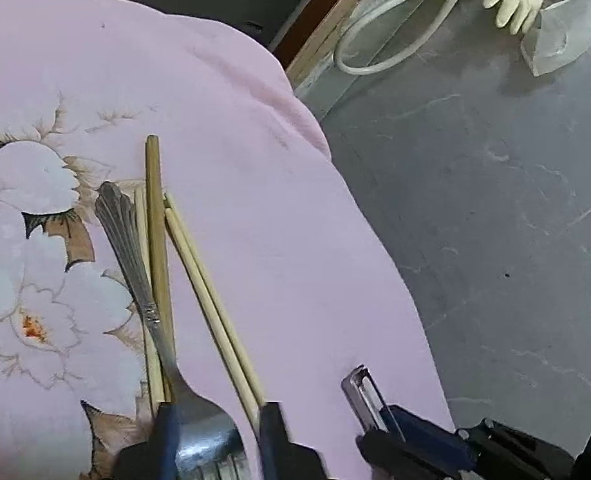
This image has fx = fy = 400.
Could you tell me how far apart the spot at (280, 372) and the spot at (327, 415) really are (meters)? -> 0.032m
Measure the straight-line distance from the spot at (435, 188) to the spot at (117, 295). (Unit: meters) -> 0.777m
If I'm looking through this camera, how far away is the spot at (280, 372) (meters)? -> 0.175m
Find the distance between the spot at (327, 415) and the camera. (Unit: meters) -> 0.176m
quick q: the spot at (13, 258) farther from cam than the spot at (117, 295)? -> No
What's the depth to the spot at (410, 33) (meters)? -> 0.840m
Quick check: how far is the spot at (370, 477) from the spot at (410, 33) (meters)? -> 0.947m
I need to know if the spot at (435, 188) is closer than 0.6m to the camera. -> No
